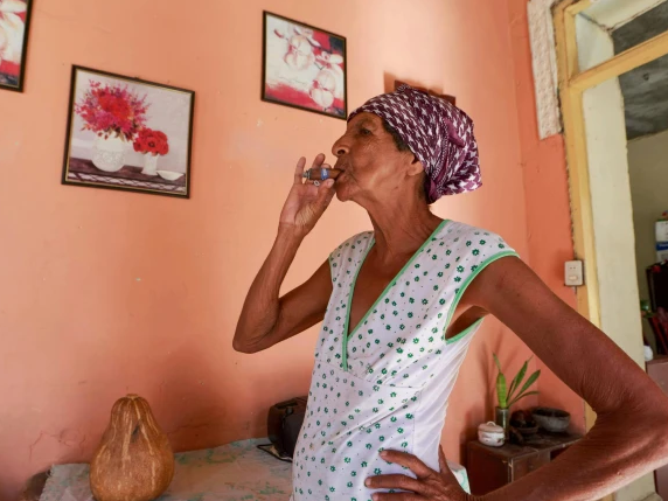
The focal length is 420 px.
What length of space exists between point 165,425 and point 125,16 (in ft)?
4.81

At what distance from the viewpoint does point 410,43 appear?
220 centimetres

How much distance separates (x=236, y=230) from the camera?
5.30ft

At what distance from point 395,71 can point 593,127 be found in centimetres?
103

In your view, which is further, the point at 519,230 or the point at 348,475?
the point at 519,230

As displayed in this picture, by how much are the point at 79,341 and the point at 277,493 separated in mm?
781

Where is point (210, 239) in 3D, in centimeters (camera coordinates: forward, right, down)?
(156, -47, -4)

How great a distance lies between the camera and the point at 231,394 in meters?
1.53

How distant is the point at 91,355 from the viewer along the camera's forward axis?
1297 millimetres

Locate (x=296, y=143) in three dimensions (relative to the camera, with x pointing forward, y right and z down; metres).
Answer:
(1.80, -0.17, -0.46)

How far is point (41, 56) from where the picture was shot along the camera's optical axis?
132 cm

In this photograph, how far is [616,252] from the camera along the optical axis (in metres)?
2.20

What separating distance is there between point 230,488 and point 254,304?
0.56m

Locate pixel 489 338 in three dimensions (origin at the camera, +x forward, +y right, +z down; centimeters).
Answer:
(220, 78, 45)

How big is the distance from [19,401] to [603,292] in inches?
94.8

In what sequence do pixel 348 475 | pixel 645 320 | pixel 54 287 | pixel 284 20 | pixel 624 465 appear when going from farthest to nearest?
pixel 645 320, pixel 284 20, pixel 54 287, pixel 348 475, pixel 624 465

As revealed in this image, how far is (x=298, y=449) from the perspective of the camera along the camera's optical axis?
0.83 meters

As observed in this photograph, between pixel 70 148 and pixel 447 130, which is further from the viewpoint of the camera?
pixel 70 148

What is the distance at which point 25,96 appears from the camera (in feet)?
4.19

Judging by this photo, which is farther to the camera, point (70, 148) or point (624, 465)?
point (70, 148)

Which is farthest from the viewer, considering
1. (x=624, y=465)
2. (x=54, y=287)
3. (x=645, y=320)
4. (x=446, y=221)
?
(x=645, y=320)

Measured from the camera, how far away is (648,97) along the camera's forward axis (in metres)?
4.16

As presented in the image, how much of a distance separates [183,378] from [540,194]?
2.01 m
